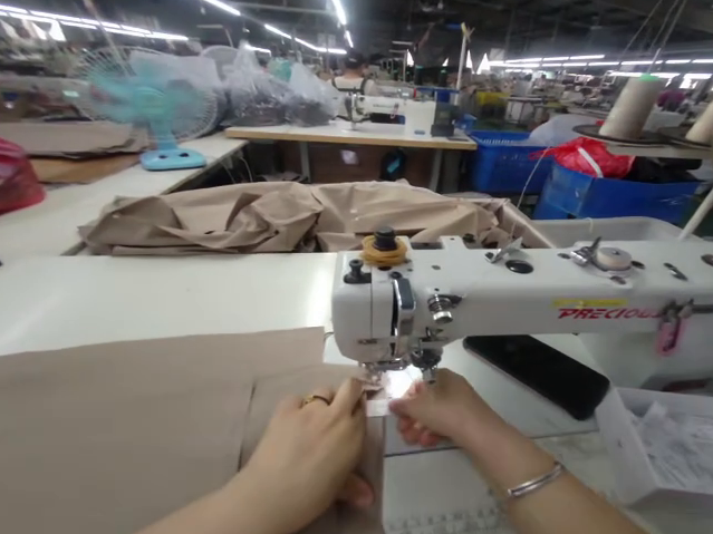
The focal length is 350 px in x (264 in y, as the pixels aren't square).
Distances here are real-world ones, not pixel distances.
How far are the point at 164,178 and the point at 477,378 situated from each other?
3.823 feet

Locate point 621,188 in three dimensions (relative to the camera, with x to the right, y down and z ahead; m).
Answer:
(1.127, -0.436, 1.259)

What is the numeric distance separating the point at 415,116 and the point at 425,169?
43.7 centimetres

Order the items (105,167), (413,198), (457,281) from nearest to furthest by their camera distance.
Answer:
(457,281)
(413,198)
(105,167)

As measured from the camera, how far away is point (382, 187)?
0.79 m

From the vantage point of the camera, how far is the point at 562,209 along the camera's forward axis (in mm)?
1435

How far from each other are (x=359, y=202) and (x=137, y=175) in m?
0.79

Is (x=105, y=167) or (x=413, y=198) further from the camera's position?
(x=105, y=167)

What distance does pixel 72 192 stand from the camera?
40.55 inches

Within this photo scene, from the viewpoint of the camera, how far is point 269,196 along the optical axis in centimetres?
67.0

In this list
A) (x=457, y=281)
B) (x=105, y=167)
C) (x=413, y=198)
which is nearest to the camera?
(x=457, y=281)

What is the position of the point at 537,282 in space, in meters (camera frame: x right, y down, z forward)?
(0.139, 0.017, 0.253)

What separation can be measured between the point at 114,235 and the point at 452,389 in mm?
632

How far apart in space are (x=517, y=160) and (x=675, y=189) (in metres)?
0.75

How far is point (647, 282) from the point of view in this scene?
0.24 metres

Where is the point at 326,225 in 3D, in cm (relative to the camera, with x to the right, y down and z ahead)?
(-5.9, -11.4, 73.4)

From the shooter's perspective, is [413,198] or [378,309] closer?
[378,309]

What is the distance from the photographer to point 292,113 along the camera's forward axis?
1.72 meters

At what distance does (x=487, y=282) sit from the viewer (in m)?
0.25

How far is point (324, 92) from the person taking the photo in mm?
1646

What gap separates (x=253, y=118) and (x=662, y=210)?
1.95 m

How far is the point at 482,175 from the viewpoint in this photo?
5.799 feet
